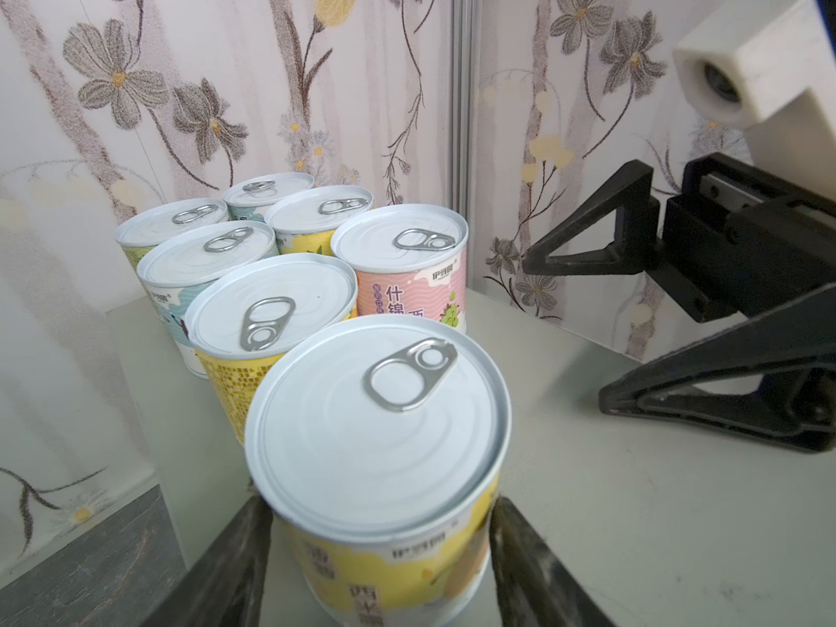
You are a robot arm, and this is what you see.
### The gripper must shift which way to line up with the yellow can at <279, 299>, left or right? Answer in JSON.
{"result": "left"}

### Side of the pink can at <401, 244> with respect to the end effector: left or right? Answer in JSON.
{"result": "right"}

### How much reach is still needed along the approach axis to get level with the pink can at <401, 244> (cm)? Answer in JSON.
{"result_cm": 11.6}

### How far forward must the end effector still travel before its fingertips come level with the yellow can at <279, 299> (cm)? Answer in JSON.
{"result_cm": 7.9}

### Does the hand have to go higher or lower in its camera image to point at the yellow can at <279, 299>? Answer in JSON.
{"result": "up"}

